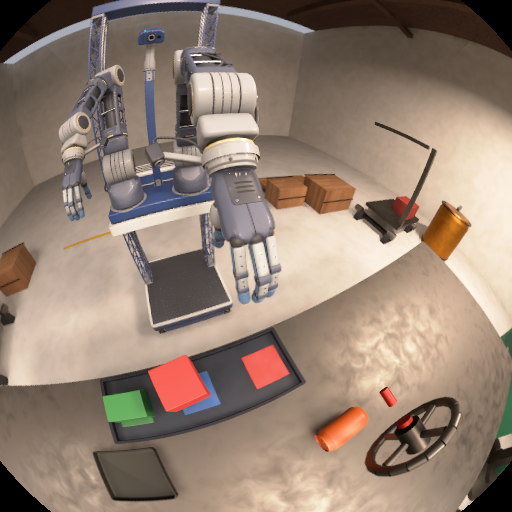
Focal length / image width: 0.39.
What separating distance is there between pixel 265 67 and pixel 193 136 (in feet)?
23.647

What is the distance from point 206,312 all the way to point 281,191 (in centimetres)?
175.9

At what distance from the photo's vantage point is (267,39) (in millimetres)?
3687

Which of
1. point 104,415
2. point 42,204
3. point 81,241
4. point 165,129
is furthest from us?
point 165,129

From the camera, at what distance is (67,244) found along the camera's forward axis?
68.83 inches

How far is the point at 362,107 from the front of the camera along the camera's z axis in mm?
3716

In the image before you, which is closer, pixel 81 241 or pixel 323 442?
pixel 323 442

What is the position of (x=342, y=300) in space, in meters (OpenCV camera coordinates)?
(0.284, 0.146, 0.597)

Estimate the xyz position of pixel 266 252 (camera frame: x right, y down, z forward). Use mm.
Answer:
(11, -4, 199)

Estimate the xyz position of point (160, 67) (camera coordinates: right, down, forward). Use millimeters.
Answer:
(-2754, -5436, 3341)

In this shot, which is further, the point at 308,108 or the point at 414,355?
the point at 308,108

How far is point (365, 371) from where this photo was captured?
0.425m

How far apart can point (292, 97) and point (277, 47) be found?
214.0 cm

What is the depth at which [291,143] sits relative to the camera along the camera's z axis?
5.871 meters

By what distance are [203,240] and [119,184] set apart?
0.890m

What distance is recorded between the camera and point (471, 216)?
2223 mm

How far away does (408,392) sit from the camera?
1.183ft

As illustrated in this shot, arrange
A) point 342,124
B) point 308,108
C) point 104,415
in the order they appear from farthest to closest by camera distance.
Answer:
point 308,108, point 342,124, point 104,415

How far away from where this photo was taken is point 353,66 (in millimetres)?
3194

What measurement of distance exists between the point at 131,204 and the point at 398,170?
17.328 feet

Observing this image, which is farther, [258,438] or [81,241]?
[81,241]

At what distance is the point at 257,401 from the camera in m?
0.348

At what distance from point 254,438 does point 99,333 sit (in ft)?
4.978
